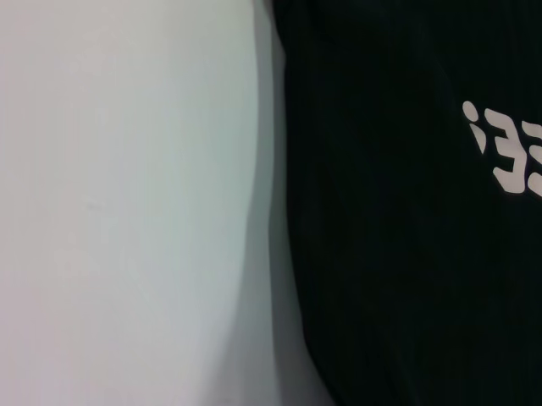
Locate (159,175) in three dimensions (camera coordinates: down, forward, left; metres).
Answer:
(-0.011, 0.185, 0.038)

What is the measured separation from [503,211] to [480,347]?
8.3 centimetres

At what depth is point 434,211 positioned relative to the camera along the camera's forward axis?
25.6 centimetres

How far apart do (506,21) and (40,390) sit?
1.191 ft

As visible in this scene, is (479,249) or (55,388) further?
(479,249)

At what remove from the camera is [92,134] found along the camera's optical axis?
175 mm

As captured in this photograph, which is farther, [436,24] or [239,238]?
[436,24]

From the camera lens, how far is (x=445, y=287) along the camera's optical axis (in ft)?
0.815

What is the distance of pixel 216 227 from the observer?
0.633 feet

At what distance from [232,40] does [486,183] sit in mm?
161

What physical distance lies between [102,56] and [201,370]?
0.115 metres

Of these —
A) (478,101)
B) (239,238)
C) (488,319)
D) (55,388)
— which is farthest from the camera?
(478,101)

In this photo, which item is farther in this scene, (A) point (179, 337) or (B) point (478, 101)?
(B) point (478, 101)

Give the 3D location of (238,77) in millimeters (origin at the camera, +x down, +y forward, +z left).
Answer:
(-54, 217, 11)

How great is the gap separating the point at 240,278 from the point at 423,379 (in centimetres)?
9.7

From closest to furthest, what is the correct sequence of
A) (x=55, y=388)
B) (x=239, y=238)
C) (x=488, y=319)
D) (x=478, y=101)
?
(x=55, y=388)
(x=239, y=238)
(x=488, y=319)
(x=478, y=101)

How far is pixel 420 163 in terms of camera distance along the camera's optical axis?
0.840ft

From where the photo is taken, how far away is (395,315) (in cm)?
22.0

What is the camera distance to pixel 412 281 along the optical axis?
23.4 centimetres

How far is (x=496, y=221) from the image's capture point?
0.944 ft

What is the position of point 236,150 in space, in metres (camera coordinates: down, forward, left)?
(-0.022, 0.207, 0.011)

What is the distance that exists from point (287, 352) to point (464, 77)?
0.211 m

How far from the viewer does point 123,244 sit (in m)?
0.171
